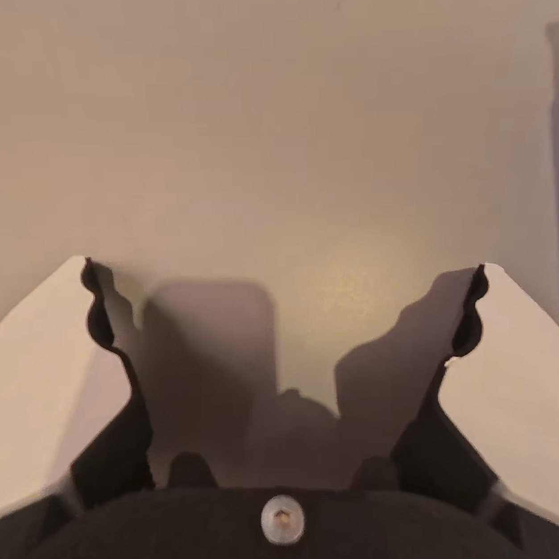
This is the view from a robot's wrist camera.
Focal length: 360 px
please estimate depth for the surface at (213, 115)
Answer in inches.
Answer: 5.5 inches.
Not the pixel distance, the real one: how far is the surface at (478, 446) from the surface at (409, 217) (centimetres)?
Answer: 9.2 centimetres.
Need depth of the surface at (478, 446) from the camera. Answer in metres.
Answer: 0.063 metres.
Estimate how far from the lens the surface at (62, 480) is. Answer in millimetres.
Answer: 58 millimetres.
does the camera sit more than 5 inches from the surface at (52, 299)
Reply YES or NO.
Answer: NO.
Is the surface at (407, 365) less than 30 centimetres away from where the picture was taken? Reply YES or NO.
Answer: YES.
